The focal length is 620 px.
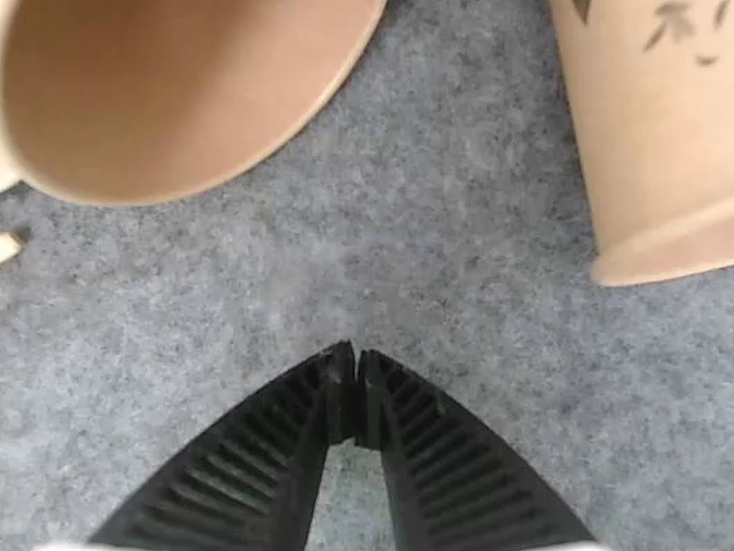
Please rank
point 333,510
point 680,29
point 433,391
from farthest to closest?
1. point 333,510
2. point 433,391
3. point 680,29

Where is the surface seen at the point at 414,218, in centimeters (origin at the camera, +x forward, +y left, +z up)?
(13.6, -1.0, 1.2)

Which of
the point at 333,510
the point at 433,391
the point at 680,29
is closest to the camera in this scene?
the point at 680,29

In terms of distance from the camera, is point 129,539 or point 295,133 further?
point 295,133

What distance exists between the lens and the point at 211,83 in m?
0.138

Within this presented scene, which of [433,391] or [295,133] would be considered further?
[295,133]

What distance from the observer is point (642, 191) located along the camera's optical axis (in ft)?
0.277

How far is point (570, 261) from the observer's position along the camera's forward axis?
13.2 cm

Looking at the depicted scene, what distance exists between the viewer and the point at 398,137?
138 mm

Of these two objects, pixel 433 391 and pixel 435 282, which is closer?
pixel 433 391

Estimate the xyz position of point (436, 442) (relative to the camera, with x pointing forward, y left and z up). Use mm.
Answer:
(101, -11, -27)

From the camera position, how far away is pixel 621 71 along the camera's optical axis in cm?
8.7

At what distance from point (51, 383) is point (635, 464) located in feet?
0.419

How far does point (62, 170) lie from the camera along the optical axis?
0.350 ft

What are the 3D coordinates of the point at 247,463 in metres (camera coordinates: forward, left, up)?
(0.096, 0.018, -0.028)

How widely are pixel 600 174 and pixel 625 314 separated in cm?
4.6

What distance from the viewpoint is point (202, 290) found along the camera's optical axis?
0.458 feet

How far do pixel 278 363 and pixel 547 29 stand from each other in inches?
3.72

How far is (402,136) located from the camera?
5.43 inches

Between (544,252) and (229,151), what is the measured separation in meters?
0.071

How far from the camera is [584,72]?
0.097m

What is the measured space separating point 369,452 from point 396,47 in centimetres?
8.9
